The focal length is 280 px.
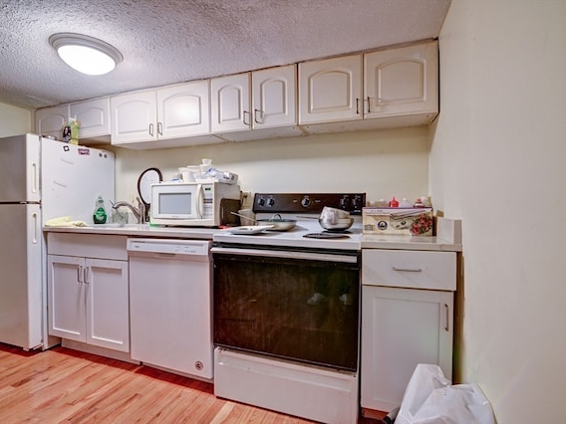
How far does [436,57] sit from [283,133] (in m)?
1.01

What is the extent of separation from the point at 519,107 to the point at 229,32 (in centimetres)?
139

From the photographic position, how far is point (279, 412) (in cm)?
146

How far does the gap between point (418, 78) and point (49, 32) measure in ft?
6.66

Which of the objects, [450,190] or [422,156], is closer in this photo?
[450,190]

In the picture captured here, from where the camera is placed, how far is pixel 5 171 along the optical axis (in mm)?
2023

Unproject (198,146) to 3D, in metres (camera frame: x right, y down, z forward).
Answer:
(-0.74, -0.57, 2.45)

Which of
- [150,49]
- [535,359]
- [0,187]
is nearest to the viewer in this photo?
[535,359]

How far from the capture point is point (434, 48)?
5.20ft

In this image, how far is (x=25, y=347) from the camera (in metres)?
2.01

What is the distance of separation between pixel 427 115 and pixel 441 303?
104 centimetres

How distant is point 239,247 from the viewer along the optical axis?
153cm

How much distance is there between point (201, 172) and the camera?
83.0 inches

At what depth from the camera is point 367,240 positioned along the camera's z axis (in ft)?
4.48

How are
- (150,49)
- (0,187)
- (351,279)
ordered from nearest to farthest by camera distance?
(351,279) < (150,49) < (0,187)

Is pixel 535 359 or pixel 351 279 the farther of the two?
pixel 351 279

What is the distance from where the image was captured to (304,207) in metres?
2.07

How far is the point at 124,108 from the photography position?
2.28 metres

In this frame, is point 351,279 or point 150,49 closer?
point 351,279

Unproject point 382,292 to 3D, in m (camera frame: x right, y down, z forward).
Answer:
(0.45, 0.37, 1.31)

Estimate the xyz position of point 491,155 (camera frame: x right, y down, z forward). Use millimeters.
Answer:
(652, -176, 907)

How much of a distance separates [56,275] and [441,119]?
9.12 ft

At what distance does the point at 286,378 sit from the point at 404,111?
1582 mm
